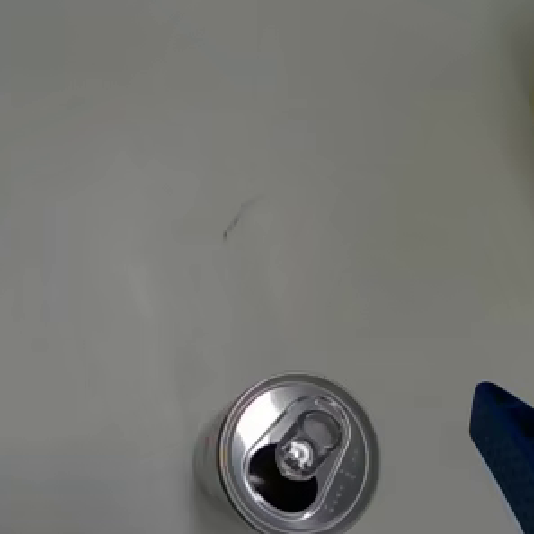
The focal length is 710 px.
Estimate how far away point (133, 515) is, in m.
0.30
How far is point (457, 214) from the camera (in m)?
0.37
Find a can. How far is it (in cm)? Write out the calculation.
Location: (283, 455)
Edges: (236, 401), (355, 521)
Apparent size = sqrt((355 - 236)^2 + (521 - 401)^2) = 169 px
Actual size ≈ 5.2 cm
Depth = focal length * actual size / apparent size = 710 * 5.2 / 169 = 21.8 cm
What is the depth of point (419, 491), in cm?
31.8
